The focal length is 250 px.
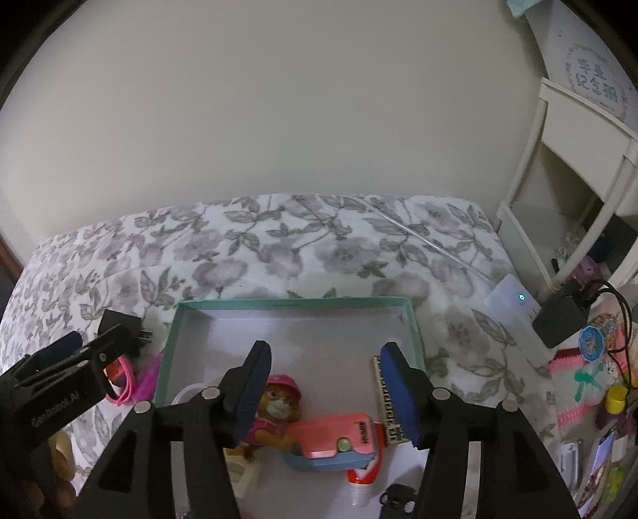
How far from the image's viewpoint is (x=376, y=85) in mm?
257

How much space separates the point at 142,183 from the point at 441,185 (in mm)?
559

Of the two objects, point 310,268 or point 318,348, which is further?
point 310,268

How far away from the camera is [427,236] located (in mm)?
314

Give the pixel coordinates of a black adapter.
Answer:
[562,315]

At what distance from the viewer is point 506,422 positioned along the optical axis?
4.9 cm

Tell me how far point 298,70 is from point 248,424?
14.92 inches

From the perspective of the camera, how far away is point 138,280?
0.274m

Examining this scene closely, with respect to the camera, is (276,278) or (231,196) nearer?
(276,278)

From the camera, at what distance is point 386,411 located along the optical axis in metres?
0.174

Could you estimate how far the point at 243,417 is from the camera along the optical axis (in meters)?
0.069

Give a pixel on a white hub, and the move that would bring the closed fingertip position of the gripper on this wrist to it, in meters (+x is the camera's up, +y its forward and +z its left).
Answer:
(514, 308), offset (0.007, 0.084, -0.214)

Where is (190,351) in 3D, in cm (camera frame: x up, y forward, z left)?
(-7.2, 22.0, 13.7)

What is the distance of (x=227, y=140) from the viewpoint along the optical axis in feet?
1.046

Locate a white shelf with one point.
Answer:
(574, 168)

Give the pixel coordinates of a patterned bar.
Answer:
(385,407)

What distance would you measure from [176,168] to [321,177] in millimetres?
261

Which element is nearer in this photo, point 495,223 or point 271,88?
point 271,88

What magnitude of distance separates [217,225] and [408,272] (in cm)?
27.4

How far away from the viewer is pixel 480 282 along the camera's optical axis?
26.8cm

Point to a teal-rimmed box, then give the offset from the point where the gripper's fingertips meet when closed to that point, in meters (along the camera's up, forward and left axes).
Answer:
(295, 306), offset (0.013, 0.102, 0.027)

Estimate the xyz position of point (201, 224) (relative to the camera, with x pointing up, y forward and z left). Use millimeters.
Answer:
(88, 340, 187)
